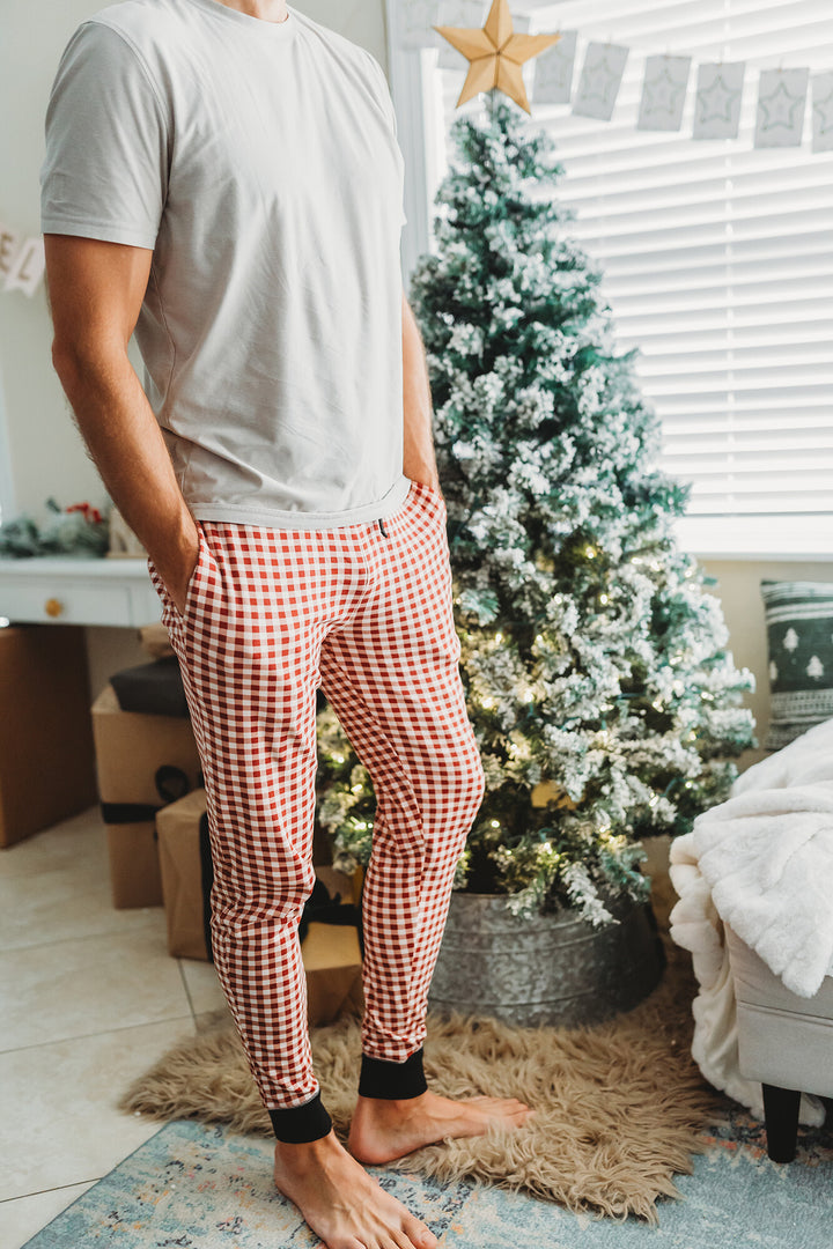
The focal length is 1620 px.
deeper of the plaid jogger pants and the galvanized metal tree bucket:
The galvanized metal tree bucket.
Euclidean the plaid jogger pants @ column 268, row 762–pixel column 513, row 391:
0.78 metres.
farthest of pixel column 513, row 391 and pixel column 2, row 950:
Pixel column 2, row 950.
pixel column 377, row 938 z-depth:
2.29 metres.
